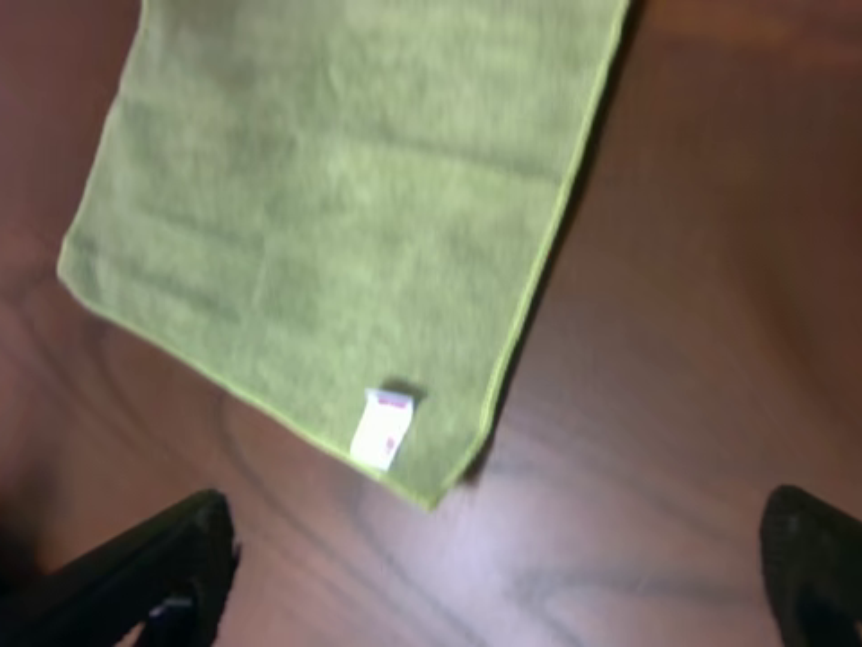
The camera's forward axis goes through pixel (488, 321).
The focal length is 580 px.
[request] What is the camera-relative position of the white tag, in cm, with the axes x forward, y left, z up?
[reply] (26.0, 4.5, -4.2)
